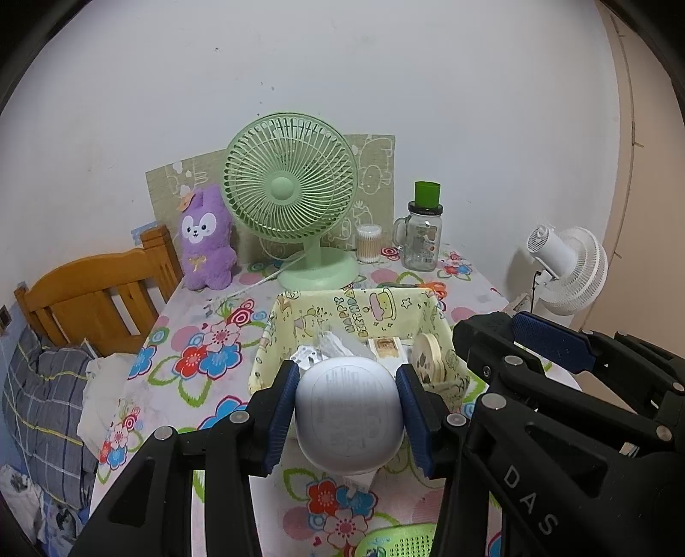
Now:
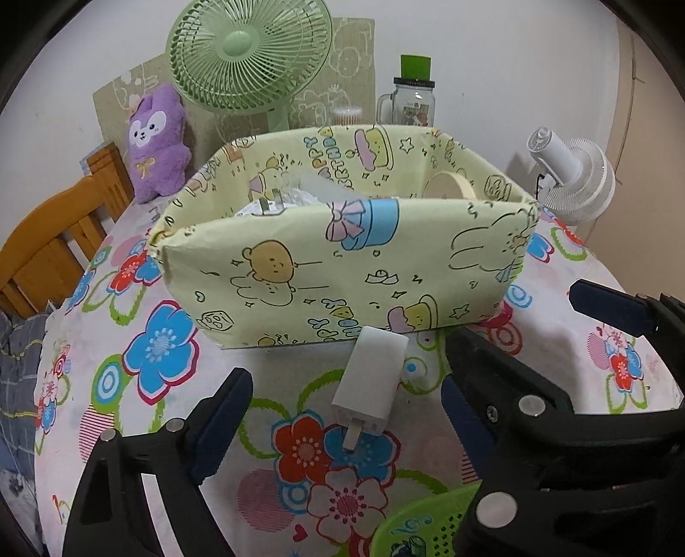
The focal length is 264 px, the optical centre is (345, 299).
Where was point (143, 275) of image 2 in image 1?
[206, 369]
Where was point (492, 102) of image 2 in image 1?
[497, 205]
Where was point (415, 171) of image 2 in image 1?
[412, 318]
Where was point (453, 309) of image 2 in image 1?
hidden
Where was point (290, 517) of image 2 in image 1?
[313, 532]
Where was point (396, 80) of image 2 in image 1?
[410, 207]
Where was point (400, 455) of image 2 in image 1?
[377, 504]
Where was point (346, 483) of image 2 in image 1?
[346, 516]
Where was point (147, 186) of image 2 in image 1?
[198, 278]
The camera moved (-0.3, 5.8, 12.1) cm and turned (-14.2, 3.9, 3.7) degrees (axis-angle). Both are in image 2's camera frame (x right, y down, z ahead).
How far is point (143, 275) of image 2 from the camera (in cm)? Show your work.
Same point in image 1: (206, 369)
Lens distortion: too large to triangulate
Depth ≈ 23.1 cm
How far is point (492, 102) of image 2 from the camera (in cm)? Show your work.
Same point in image 1: (497, 205)
Lens distortion: too large to triangulate
Depth ≈ 45.9 cm
